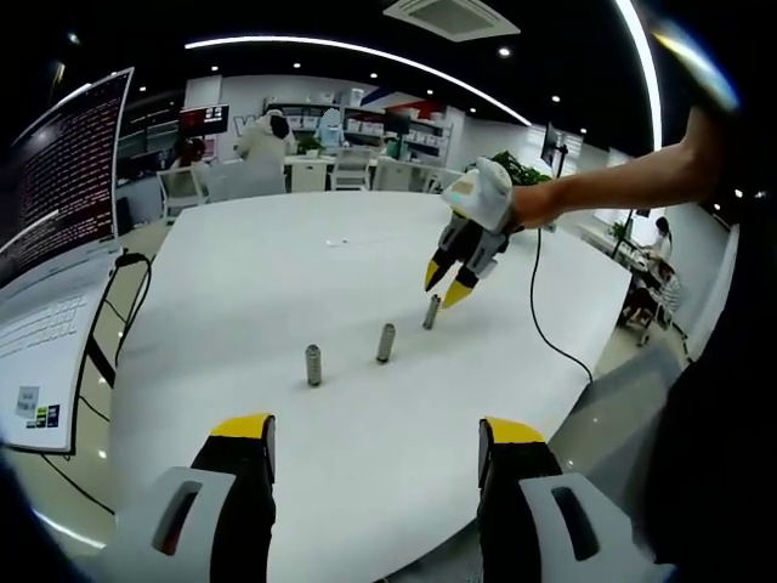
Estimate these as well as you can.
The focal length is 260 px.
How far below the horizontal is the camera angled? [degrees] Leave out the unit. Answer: 32
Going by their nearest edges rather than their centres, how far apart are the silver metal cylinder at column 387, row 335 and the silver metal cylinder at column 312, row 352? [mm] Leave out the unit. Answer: 77
